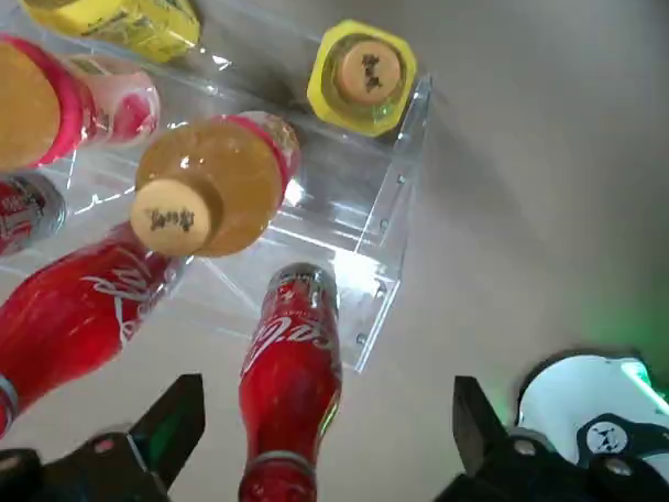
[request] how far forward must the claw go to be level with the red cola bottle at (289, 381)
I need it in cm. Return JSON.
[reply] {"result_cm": 3.2}
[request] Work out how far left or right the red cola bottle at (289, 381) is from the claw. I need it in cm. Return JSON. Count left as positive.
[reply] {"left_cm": 2.1}
